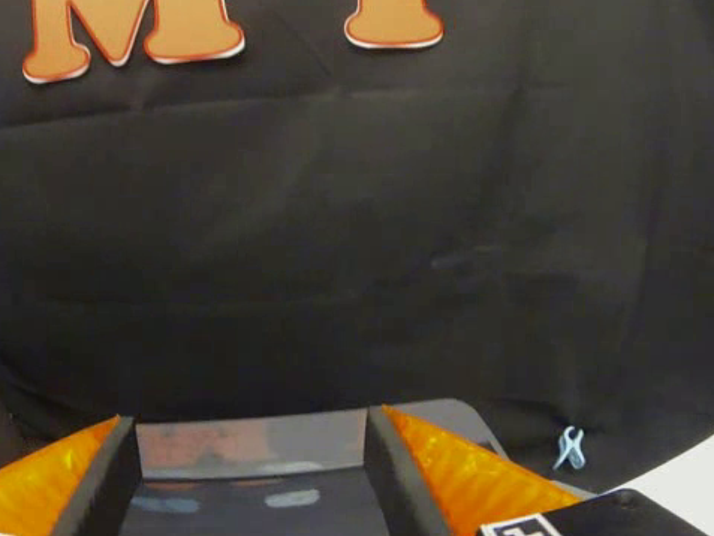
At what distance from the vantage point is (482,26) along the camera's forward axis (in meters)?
0.67

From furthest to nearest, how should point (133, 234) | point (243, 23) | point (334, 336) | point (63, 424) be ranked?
1. point (63, 424)
2. point (334, 336)
3. point (133, 234)
4. point (243, 23)

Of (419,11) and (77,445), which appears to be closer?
(77,445)

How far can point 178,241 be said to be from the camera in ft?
2.49

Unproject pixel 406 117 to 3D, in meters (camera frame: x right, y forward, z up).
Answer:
(0.082, 0.714, 0.258)

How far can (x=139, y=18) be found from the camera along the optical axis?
0.59 m

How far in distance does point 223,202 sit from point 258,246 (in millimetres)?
98

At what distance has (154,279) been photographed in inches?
31.29

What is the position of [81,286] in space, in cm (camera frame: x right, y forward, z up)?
(-49.8, 79.6, -4.8)

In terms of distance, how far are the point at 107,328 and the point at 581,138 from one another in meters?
0.96

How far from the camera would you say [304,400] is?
0.96 meters

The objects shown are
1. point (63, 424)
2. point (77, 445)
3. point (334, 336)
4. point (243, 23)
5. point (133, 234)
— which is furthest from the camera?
point (63, 424)

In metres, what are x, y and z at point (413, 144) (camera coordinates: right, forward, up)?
(0.093, 0.732, 0.214)

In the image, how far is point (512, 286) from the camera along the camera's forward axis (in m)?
0.89

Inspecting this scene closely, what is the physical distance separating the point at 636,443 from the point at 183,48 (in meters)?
1.37

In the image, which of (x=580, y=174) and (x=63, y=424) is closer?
(x=580, y=174)

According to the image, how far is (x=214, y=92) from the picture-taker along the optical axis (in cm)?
65.8

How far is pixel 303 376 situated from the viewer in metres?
0.93

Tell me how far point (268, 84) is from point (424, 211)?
333 millimetres

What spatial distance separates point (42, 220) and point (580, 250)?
0.97m

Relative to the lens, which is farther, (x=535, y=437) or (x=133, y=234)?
(x=535, y=437)

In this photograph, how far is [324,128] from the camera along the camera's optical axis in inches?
27.68

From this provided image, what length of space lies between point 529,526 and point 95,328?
0.94m
